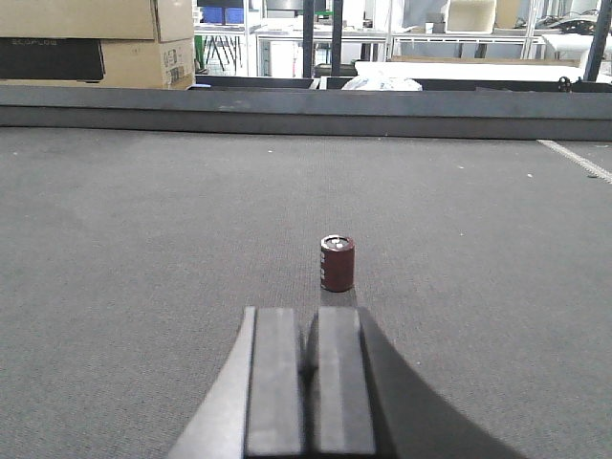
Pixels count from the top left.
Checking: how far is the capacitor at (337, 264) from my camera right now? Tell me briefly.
Depth: 39.4 cm.
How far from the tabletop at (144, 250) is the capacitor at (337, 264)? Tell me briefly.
Around 20.9 cm, point to point.
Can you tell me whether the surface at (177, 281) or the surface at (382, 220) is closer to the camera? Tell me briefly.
the surface at (177, 281)
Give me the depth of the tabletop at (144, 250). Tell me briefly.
The tabletop at (144, 250) sits about 48.3 cm away.
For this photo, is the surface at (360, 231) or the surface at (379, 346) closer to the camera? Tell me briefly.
Closer: the surface at (379, 346)
